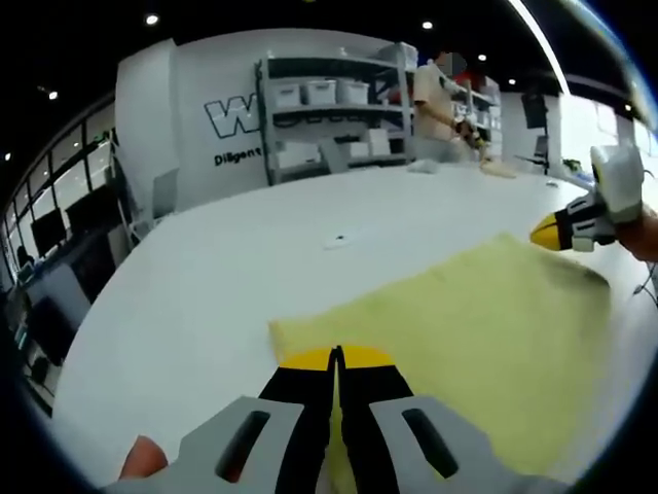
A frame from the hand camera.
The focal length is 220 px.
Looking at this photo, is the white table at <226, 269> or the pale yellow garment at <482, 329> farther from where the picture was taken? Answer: Farther: the white table
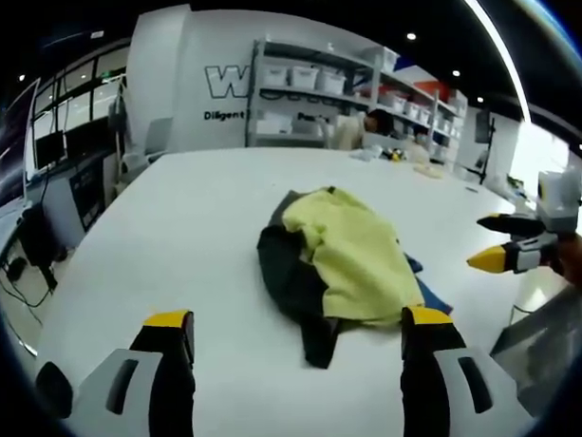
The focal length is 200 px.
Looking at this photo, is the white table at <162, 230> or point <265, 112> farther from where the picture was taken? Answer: Farther: point <265, 112>
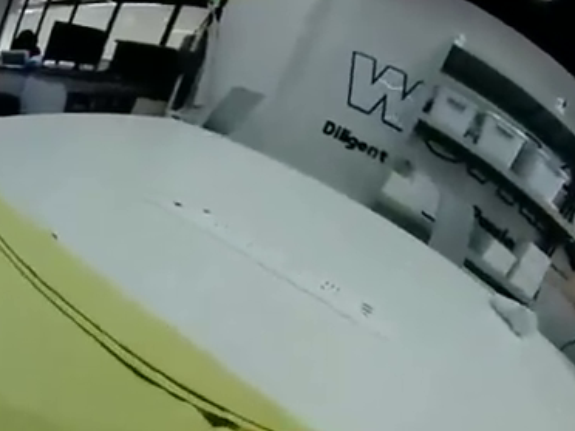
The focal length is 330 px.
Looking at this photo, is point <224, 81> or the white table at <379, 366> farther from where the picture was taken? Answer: Farther: point <224, 81>
